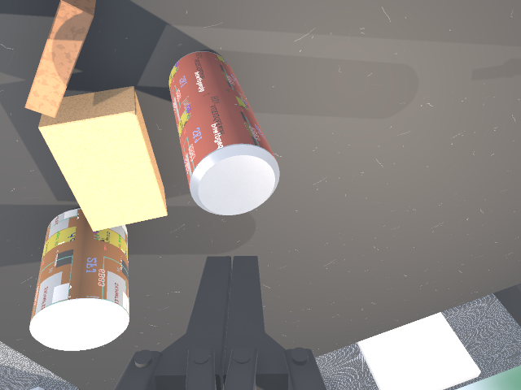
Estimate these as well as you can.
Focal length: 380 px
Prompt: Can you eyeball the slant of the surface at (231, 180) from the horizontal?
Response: 0 degrees

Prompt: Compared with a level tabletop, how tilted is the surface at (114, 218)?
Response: 0 degrees

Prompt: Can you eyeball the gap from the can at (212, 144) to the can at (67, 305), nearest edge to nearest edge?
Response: 13.3 cm

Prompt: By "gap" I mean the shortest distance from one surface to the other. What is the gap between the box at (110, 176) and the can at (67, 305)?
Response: 0.5 cm

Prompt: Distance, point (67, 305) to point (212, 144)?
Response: 18.3 cm

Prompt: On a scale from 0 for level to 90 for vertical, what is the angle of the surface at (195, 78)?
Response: 90 degrees

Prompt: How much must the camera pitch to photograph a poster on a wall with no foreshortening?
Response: 45 degrees

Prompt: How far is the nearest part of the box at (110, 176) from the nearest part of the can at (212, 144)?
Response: 2.6 cm

